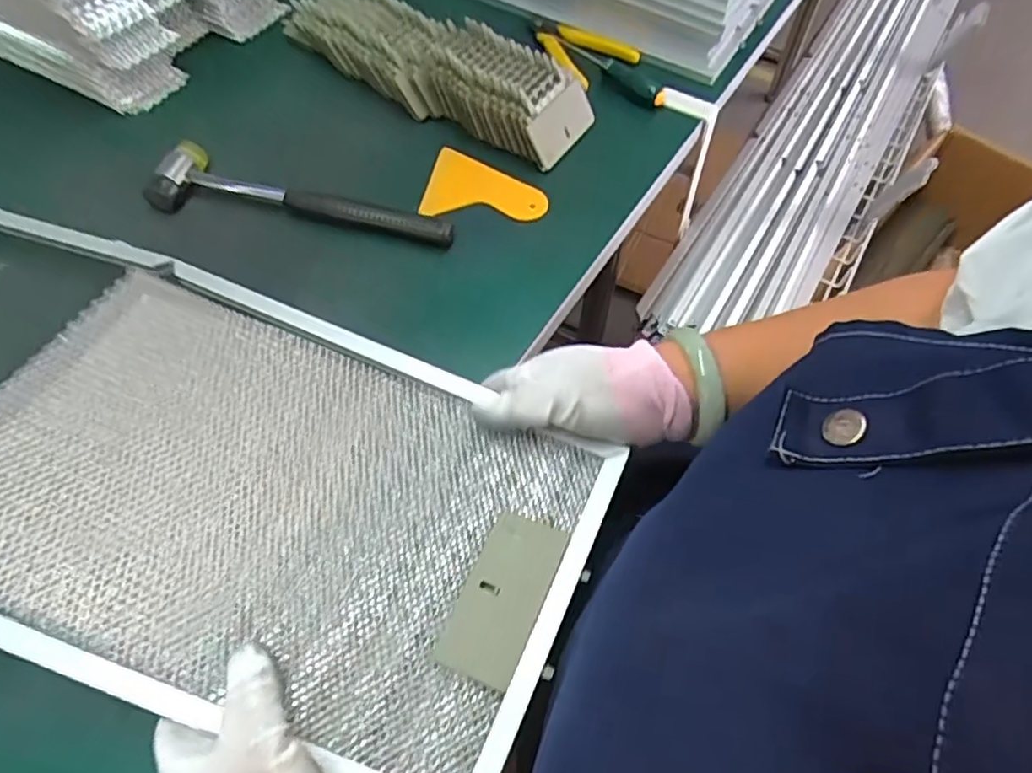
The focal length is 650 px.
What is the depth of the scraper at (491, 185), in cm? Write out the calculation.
Edges: (429, 176), (543, 217)
True size: about 10.1 cm
Apparent size = sqrt((543 - 429)^2 + (217 - 176)^2) = 121 px
Depth = focal length * true size / apparent size = 650 * 10.1 / 121 = 54.3 cm
